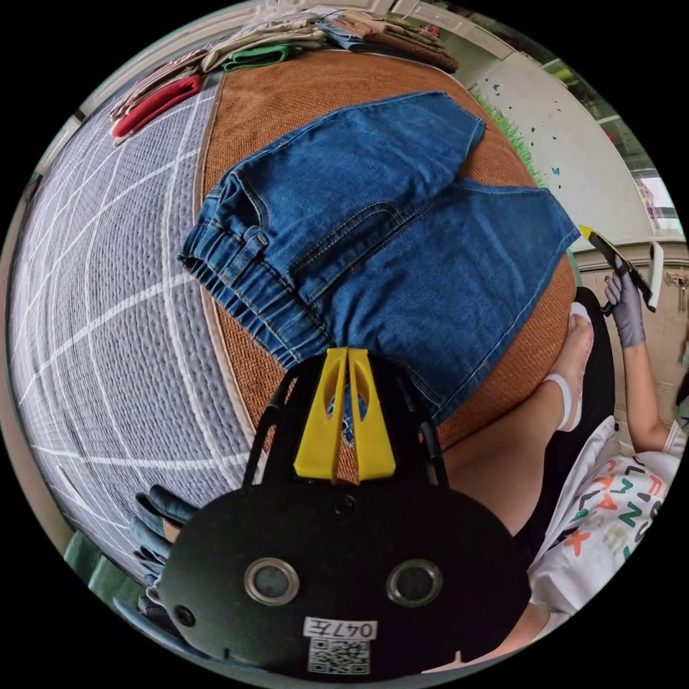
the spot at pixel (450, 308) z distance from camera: 230 mm
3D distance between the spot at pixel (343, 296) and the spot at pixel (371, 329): 46 mm
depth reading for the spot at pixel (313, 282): 192 mm
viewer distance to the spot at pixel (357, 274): 202 mm
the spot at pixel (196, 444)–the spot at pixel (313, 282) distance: 241 mm
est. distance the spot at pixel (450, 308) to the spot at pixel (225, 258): 259 mm
